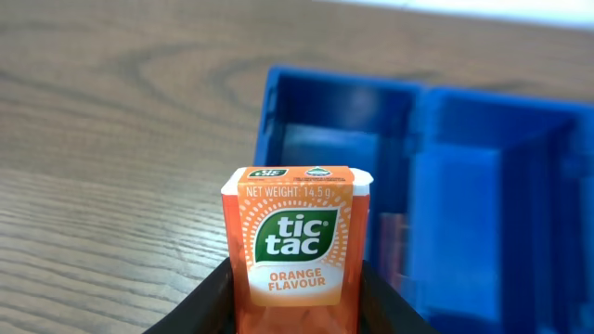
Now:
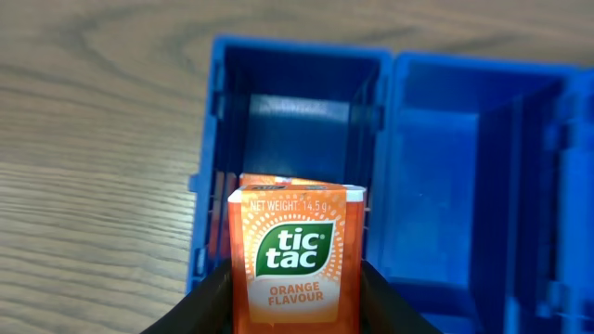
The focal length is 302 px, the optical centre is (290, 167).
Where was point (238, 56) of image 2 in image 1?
[288, 85]
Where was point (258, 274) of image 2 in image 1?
moved
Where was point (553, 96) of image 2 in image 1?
[573, 131]
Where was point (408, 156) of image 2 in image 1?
[434, 187]
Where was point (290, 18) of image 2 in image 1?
[323, 60]
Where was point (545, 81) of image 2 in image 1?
[564, 118]
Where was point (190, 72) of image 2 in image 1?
[231, 103]
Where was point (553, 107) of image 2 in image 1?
[574, 141]
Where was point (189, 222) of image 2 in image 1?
[220, 241]
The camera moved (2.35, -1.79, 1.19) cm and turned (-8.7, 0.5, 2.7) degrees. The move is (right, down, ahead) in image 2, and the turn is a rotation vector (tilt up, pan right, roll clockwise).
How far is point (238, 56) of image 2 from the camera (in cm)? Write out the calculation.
Match in image 1: (288, 85)
Lens distortion: small
Without the rotation = (288, 85) rotated by (8.7, -0.5, -2.7) degrees = (280, 33)
Parallax in x = 280 − 238 = 42 px
Pixels from centre = 280 − 290 = -10 px
Depth = (focal length × move right − pixels from centre × move ahead) / parallax = (302 × 2.35 − (-10) × 1.19) / 42 = (709.7 − (-11.9)) / 42 = 721.6 / 42 = 17.2 cm
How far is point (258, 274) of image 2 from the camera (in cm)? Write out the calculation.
Match in image 1: it moved, so can't triangulate
Estimated depth ≈ 7.9 cm
